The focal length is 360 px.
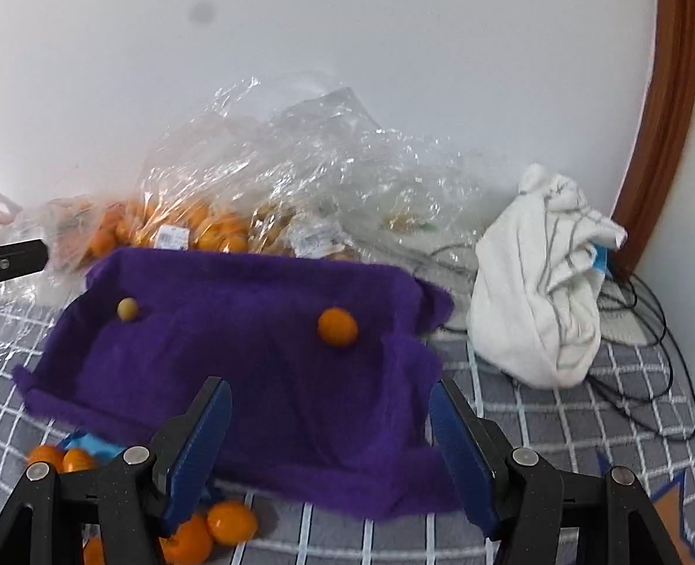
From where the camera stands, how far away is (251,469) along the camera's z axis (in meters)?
0.206

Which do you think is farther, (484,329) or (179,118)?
(179,118)

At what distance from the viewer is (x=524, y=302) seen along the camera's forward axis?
26.9 cm

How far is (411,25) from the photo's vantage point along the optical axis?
0.332 m

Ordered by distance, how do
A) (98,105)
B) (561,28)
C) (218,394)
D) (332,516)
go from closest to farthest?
(218,394) → (332,516) → (561,28) → (98,105)

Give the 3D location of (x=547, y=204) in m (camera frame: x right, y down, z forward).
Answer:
(0.205, -0.080, 0.323)

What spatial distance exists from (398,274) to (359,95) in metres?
0.226

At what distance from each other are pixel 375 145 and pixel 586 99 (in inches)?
12.03

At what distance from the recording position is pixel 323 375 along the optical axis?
293 millimetres

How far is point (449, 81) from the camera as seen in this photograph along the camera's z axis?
37.4cm

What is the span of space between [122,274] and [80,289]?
0.247 ft

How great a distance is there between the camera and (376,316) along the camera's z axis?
13.19 inches

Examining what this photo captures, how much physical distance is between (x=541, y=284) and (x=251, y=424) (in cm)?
26.3

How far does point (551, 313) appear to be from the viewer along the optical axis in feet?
0.838

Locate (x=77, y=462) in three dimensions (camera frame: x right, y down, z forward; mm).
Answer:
(-207, 138, 195)

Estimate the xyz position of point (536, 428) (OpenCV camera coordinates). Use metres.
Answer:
(0.158, 0.119, 0.253)

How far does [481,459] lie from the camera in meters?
0.073

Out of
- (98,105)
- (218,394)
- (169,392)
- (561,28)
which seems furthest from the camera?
(98,105)

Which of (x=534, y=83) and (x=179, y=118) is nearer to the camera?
(x=534, y=83)

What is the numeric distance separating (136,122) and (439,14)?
16.46 inches

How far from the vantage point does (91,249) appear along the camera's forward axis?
0.390 m

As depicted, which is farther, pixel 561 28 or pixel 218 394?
pixel 561 28

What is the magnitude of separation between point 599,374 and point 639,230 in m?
0.289
